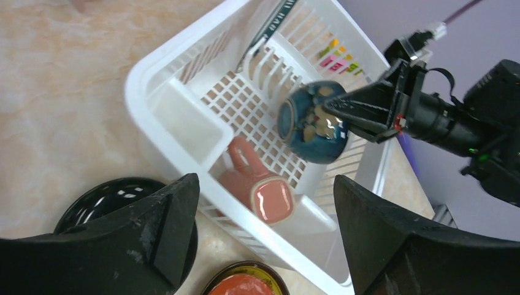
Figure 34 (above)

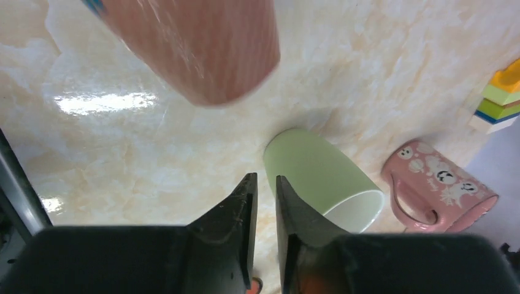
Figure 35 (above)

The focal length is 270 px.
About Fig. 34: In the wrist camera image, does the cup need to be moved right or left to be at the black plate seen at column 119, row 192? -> left
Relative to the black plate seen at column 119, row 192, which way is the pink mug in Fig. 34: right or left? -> right
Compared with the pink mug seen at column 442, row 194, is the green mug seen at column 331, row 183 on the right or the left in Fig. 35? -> left
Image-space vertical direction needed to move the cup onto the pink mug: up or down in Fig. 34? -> down
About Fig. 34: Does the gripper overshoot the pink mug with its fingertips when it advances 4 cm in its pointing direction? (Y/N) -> N
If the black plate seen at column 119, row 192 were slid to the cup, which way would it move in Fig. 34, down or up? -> up
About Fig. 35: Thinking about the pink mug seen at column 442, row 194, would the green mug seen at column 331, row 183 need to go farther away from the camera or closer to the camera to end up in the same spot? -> farther
